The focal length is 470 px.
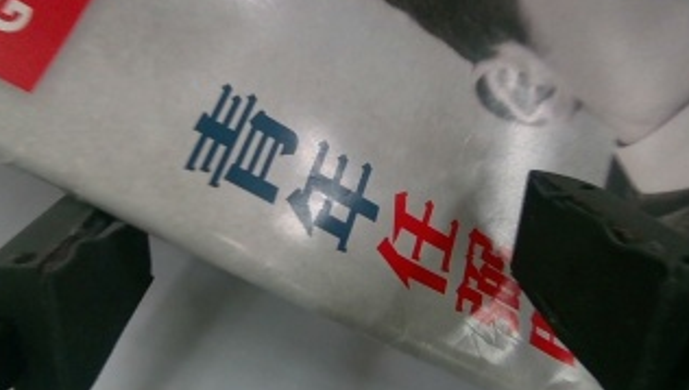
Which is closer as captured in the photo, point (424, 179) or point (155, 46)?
point (155, 46)

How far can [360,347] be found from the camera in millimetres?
127

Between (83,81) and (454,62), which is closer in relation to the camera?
(83,81)

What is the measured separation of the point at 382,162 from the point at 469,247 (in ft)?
0.08

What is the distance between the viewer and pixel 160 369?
111 mm

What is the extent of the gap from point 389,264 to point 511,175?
35mm

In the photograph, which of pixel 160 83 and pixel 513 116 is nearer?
pixel 160 83

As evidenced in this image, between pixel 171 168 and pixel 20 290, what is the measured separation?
0.080 ft

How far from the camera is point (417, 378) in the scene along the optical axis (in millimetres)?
127

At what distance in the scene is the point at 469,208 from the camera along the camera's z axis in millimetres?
92

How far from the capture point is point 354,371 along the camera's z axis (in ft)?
0.41

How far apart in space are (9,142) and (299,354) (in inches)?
3.41

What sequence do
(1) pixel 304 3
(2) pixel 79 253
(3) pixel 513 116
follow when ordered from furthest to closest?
1. (3) pixel 513 116
2. (1) pixel 304 3
3. (2) pixel 79 253

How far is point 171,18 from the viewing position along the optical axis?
68 millimetres

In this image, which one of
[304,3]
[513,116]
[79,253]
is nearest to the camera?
[79,253]

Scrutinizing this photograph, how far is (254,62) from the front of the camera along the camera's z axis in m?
0.07

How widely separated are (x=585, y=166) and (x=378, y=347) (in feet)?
0.22

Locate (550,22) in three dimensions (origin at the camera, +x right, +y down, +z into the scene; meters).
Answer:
(0.046, -0.039, 0.110)

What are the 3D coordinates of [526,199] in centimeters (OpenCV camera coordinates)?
(3.2, 0.1, 8.6)

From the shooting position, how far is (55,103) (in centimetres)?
6.0

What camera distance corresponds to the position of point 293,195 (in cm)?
7.4

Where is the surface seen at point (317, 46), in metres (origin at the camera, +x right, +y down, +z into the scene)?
(-0.005, -0.025, 0.081)

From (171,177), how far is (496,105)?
6.7 cm
